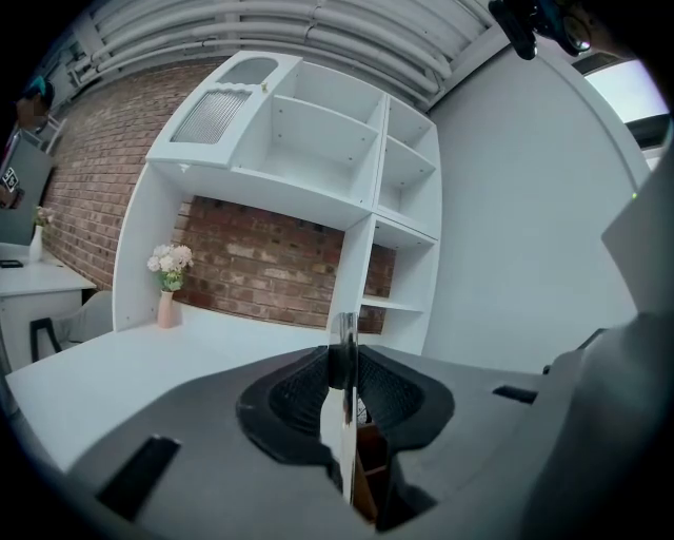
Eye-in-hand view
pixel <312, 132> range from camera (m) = 0.502
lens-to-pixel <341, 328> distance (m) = 0.095
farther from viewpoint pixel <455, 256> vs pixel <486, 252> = pixel <455, 256>
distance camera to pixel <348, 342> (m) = 0.092
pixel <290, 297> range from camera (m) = 0.660
